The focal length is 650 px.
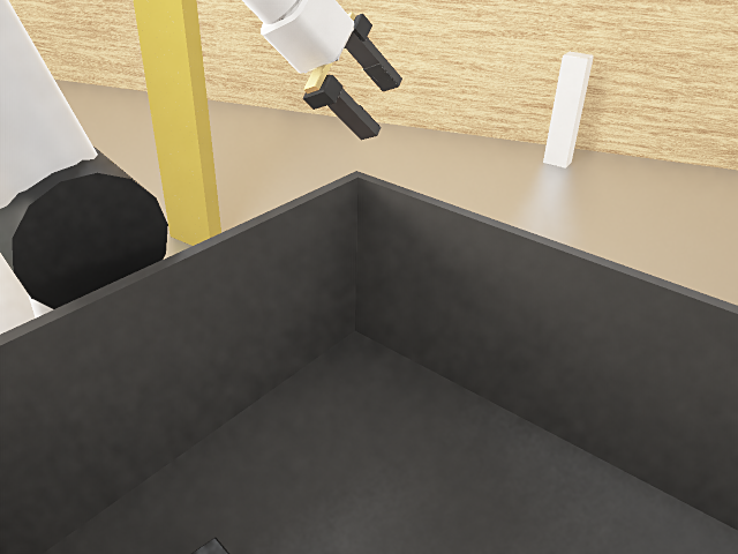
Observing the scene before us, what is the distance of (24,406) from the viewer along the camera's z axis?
15.09 inches

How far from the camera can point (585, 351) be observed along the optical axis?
19.14 inches

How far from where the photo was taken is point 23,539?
418 mm

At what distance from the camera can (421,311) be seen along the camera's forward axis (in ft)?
1.903

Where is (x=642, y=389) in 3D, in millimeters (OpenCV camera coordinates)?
(198, 81, 468)

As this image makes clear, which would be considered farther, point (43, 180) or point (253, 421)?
point (253, 421)

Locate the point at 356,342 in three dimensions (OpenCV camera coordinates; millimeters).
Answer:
(-12, 64, 636)

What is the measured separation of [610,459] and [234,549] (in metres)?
0.295

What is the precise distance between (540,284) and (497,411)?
13.4 centimetres

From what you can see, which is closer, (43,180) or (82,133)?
(43,180)

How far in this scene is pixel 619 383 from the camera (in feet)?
1.569

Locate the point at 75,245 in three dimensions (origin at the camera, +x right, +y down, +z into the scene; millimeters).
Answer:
(-190, -21, 419)

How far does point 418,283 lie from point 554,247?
0.455 ft

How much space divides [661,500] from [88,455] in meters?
0.415

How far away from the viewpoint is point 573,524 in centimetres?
46.6

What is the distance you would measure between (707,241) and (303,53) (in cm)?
255.1

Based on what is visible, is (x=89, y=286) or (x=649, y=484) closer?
(x=89, y=286)

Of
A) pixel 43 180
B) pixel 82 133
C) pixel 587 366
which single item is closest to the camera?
pixel 43 180

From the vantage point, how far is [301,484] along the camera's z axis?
0.489 metres

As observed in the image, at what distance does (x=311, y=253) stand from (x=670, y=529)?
344mm

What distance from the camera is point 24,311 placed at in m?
2.119

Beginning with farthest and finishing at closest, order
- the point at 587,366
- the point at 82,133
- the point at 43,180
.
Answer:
the point at 587,366, the point at 82,133, the point at 43,180

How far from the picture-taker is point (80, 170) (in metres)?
0.410
